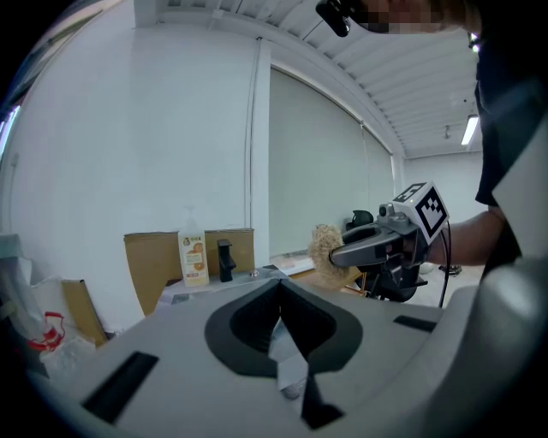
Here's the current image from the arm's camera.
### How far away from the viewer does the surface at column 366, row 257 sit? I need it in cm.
In camera coordinates, the surface at column 366, row 257 has a depth of 14.9 cm.

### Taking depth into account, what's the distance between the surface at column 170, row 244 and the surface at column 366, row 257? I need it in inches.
Measured in 3D, the distance from the surface at column 170, row 244 to the surface at column 366, row 257 is 25.6 in.

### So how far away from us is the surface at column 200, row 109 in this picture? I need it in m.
Along the camera's viewing axis, the surface at column 200, row 109 is 0.512 m out.

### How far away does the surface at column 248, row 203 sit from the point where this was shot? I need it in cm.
From the viewpoint of this photo, the surface at column 248, row 203 is 65.1 cm away.

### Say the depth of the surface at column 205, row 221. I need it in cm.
Relative to the camera, the surface at column 205, row 221 sits at a depth of 55.9 cm.

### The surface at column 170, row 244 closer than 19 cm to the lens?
no

